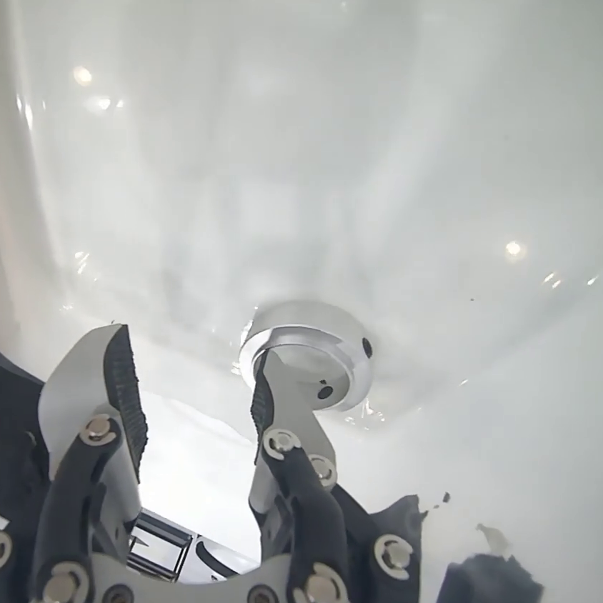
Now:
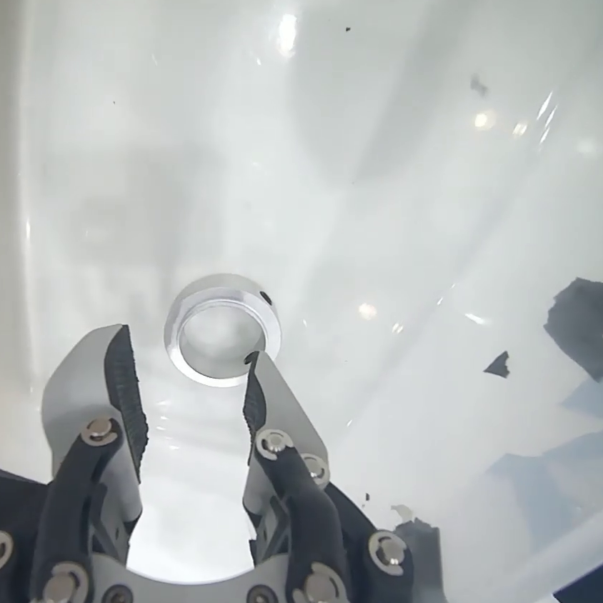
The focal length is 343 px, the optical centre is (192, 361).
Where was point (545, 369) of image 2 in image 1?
out of view
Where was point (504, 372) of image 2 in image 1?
out of view
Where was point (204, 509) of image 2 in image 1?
[242, 446]
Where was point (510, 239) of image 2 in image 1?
out of view
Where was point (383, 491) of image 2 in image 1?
[472, 499]
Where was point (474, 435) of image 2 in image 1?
out of view
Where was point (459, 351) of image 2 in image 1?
out of view
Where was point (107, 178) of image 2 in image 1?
out of view
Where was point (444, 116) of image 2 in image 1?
out of view
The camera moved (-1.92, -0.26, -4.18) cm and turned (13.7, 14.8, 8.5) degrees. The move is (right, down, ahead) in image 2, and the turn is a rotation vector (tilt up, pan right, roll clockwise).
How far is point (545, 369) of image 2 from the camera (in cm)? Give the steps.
Match in image 1: out of view, so can't triangulate
Estimated depth ≈ 9.7 cm
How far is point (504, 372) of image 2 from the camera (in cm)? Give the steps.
Match in image 1: out of view, so can't triangulate
Estimated depth ≈ 10.8 cm
